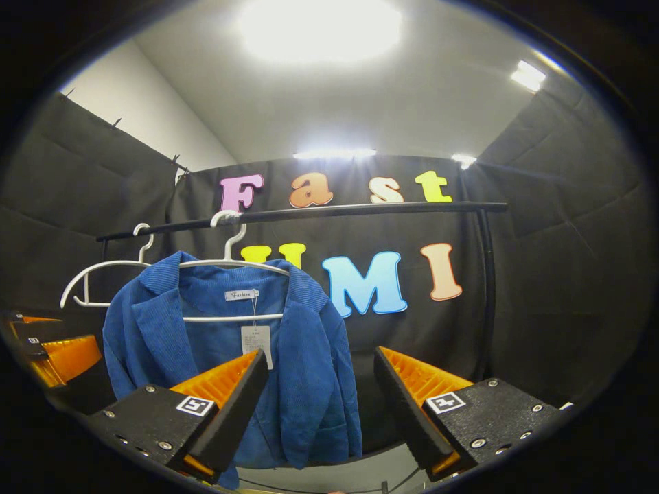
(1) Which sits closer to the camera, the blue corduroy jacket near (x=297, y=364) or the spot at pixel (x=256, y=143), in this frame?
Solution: The blue corduroy jacket near (x=297, y=364).
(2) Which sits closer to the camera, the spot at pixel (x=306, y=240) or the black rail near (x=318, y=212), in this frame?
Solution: The black rail near (x=318, y=212).
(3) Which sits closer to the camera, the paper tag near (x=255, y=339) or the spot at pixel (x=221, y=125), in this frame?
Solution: The paper tag near (x=255, y=339).
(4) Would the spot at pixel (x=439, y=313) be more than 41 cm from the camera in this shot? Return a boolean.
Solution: True
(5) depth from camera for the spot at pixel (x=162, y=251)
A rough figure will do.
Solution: 98 cm.
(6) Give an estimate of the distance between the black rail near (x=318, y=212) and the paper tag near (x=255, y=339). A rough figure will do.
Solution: 26 cm.
